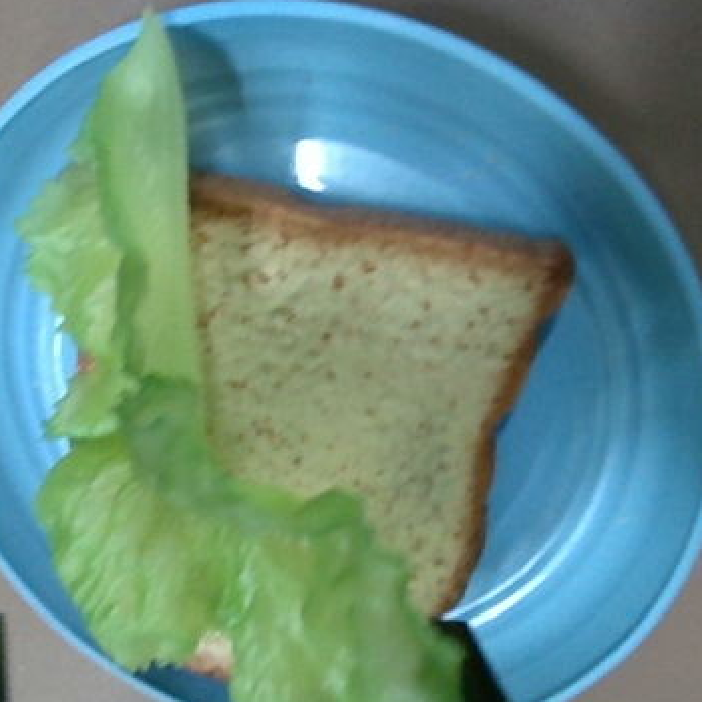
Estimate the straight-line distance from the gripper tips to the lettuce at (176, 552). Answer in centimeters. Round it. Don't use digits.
Two centimetres
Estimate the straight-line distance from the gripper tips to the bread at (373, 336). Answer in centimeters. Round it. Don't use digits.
Seven centimetres
